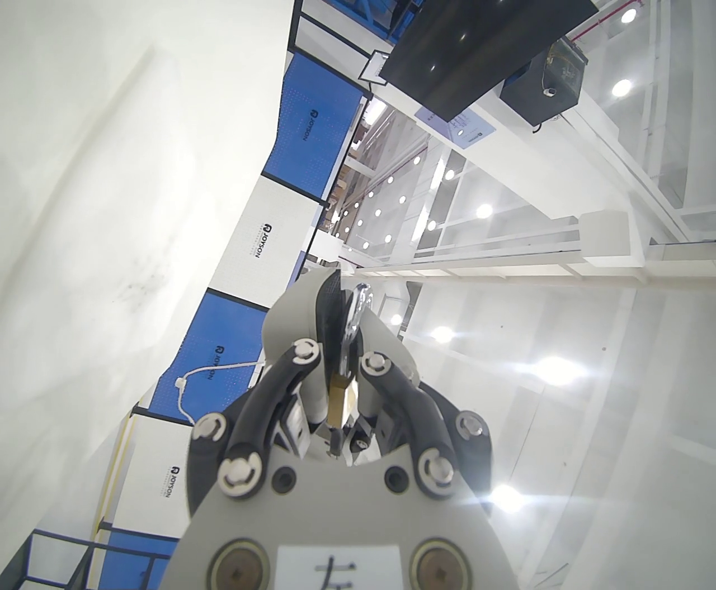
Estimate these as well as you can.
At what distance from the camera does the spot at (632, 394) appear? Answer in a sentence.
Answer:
Measured from the camera, the spot at (632, 394) is 4.11 meters away.
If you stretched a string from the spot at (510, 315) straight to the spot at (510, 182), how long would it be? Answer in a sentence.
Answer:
Measured point to point, the spot at (510, 315) and the spot at (510, 182) are 3.98 meters apart.
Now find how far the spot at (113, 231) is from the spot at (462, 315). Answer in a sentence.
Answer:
The Euclidean distance from the spot at (462, 315) to the spot at (113, 231) measures 8.83 meters.
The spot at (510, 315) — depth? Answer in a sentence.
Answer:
From the lens, the spot at (510, 315) is about 6.75 meters away.
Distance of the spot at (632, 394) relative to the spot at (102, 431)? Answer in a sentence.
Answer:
The spot at (632, 394) lies at a distance from the spot at (102, 431) of about 6.52 meters.
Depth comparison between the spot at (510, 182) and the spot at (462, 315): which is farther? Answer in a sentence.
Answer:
Out of the spot at (510, 182) and the spot at (462, 315), the one further from the camera is the spot at (462, 315).
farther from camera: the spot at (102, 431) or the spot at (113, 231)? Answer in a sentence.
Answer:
Between the spot at (113, 231) and the spot at (102, 431), the one that lies farther from the camera is the spot at (102, 431).
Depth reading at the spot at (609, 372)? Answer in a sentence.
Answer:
The picture puts the spot at (609, 372) at a depth of 4.53 meters.
